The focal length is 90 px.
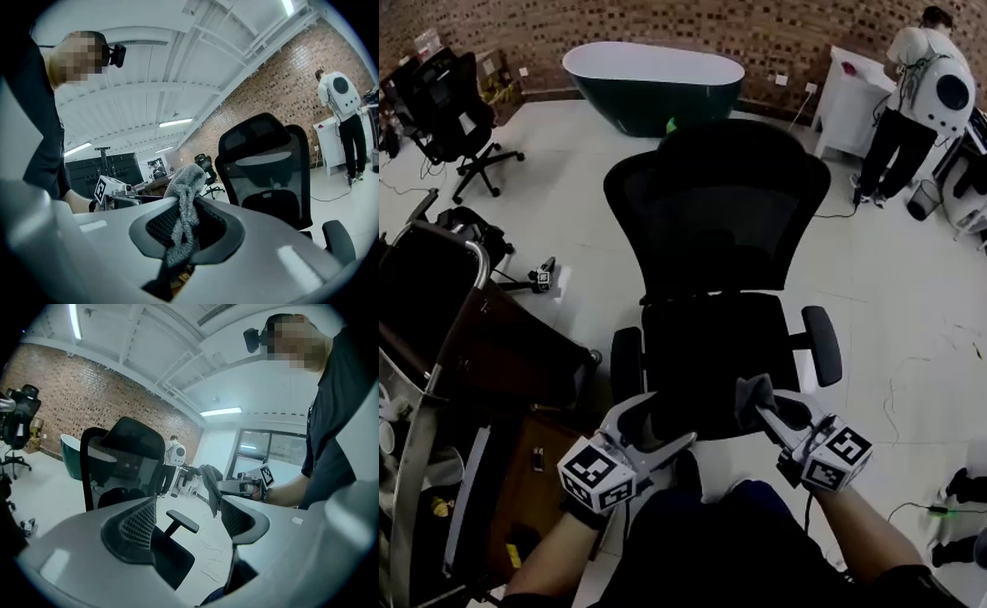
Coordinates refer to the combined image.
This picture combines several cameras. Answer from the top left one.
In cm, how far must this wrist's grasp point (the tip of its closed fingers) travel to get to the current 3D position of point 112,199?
17.2

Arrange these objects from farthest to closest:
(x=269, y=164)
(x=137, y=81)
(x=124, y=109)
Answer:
1. (x=124, y=109)
2. (x=137, y=81)
3. (x=269, y=164)

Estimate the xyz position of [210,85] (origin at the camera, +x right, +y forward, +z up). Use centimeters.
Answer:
(59.9, 226.2, 195.1)

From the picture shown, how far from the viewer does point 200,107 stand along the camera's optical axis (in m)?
3.151

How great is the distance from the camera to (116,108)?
1.674 metres

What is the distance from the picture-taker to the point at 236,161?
0.469 m

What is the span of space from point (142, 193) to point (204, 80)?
2.731 meters

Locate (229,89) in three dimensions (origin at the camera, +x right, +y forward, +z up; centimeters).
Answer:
(113.9, 216.9, 181.5)

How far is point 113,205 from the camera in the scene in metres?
0.135

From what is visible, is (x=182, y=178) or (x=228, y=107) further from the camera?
(x=228, y=107)

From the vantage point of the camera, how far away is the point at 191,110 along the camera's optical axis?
10.407 ft

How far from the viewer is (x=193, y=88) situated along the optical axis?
6.537 feet

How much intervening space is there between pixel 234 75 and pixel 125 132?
3.810m

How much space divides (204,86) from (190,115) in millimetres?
1371

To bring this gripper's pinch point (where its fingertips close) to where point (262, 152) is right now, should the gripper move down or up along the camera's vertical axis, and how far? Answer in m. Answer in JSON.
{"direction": "up", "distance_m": 0.049}

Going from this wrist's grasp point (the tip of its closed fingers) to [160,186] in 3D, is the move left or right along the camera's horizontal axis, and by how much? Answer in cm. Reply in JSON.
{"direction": "left", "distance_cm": 20.2}

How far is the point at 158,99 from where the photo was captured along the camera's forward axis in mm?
2082

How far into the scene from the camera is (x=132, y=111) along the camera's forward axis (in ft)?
6.788

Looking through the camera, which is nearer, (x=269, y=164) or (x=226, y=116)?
(x=269, y=164)

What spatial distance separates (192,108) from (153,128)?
1.577 m

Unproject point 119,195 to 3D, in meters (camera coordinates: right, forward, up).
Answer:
(-0.178, 0.178, -0.108)

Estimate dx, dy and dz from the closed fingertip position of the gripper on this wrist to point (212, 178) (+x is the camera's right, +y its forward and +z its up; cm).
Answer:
(61.4, 219.6, -67.1)

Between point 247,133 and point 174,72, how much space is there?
203.0 centimetres

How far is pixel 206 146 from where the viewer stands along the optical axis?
153.40 inches

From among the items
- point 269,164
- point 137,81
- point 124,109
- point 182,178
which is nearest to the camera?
point 182,178

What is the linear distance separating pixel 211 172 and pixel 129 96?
8.994 ft

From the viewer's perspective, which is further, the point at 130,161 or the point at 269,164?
the point at 130,161
